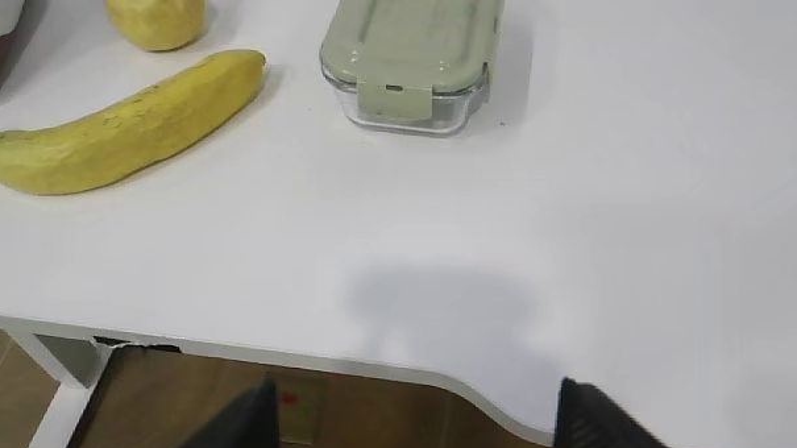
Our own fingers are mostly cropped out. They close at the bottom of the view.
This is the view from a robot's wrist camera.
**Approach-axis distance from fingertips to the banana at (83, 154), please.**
~11 in

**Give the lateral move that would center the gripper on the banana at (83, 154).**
left: 7 in

